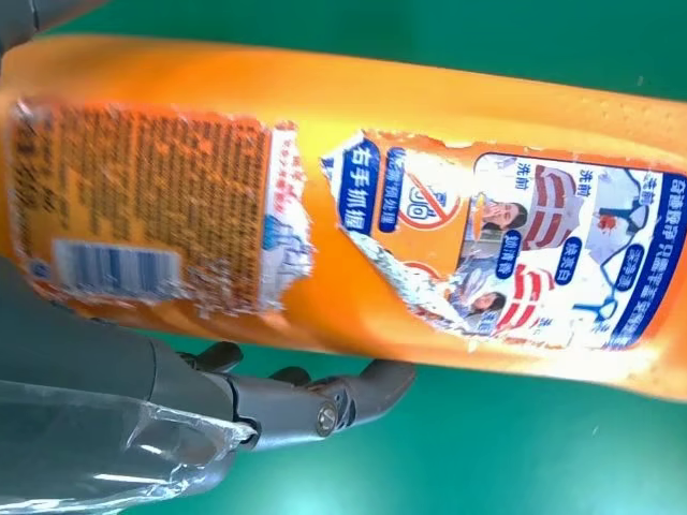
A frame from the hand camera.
How much distance separates the camera from the torn back label at pixel 157,209? Use a full sentence. -> The camera sees the torn back label at pixel 157,209 at a depth of 113 millimetres.
Measure the torn back label at pixel 157,209 to the surface at 289,131, straight line. Use a full sentence. -> Taking depth into account, the torn back label at pixel 157,209 and the surface at 289,131 are 38 millimetres apart.
Say the depth of the surface at 220,313. Use a full sentence. -> The distance from the camera to the surface at 220,313 comes out to 126 millimetres.
What is the true 3D distance from the surface at 229,177 to the surface at 482,142? Reply in plain English. -> Straight-line distance, the surface at 229,177 to the surface at 482,142: 63 millimetres.
What depth would a depth sensor at the camera report for the surface at 396,131? Use a full sentence. -> The distance from the camera to the surface at 396,131 is 115 millimetres.
what is distance of the surface at 482,142 to the camera
Use a full sentence. -> Seen from the camera, the surface at 482,142 lies at a depth of 117 millimetres.
For this image, determine the depth of the surface at 289,131. Use a full sentence. -> Judging by eye, the surface at 289,131 is 112 millimetres from the camera.
